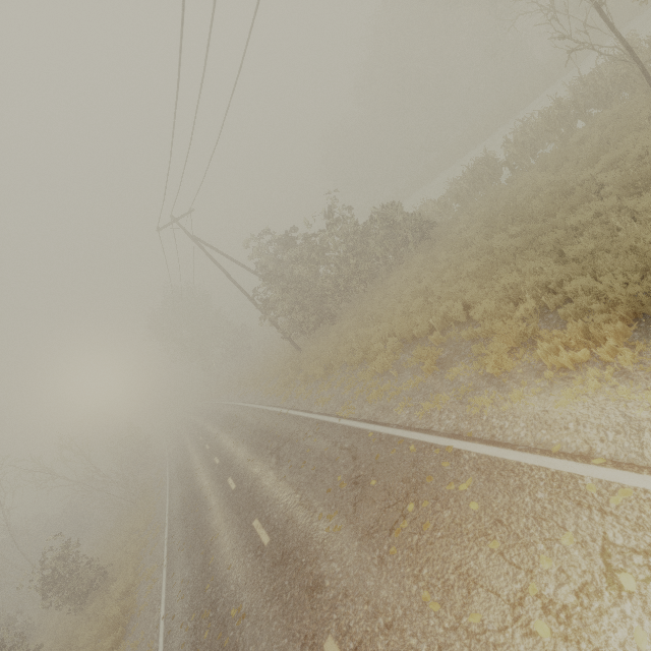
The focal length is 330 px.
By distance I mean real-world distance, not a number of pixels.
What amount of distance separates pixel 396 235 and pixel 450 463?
14.6 m

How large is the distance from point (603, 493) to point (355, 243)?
15.9 m

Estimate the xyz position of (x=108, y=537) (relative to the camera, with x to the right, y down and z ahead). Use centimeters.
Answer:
(-1670, 1631, 2503)

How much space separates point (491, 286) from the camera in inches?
376

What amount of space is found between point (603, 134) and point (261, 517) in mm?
16191

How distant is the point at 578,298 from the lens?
6.44 m

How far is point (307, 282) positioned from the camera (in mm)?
20672

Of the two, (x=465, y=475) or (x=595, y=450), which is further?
(x=465, y=475)

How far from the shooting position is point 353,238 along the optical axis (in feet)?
60.9

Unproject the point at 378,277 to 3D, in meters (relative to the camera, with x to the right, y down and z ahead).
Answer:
(3.39, -3.06, 20.64)

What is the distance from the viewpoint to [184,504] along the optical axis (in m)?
16.3

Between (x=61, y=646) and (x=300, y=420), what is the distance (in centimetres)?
1494

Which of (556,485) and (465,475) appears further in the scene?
(465,475)

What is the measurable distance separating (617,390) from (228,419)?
75.0 ft

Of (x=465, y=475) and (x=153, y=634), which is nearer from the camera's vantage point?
(x=465, y=475)

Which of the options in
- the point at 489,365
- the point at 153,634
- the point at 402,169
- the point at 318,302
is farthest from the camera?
the point at 402,169

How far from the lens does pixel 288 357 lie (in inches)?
912

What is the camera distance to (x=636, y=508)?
3.45m

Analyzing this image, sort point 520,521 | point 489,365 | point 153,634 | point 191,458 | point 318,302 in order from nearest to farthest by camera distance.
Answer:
point 520,521 → point 489,365 → point 153,634 → point 318,302 → point 191,458

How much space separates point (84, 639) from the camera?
12789 millimetres

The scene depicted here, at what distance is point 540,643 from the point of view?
319 cm

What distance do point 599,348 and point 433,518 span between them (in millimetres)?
3694
